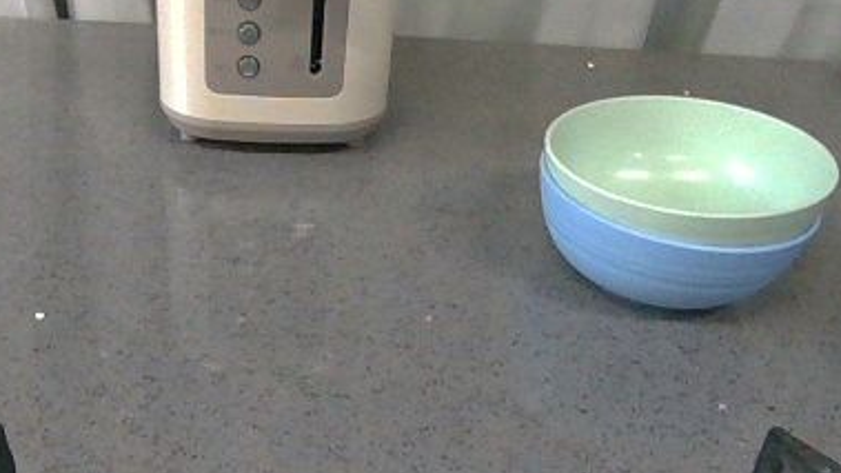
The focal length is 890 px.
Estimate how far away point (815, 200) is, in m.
0.39
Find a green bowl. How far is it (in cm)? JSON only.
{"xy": [708, 172], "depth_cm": 49.7}
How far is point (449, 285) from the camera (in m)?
0.47
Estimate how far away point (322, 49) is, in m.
0.54
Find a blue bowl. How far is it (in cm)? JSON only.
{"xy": [651, 269], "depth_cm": 41.5}
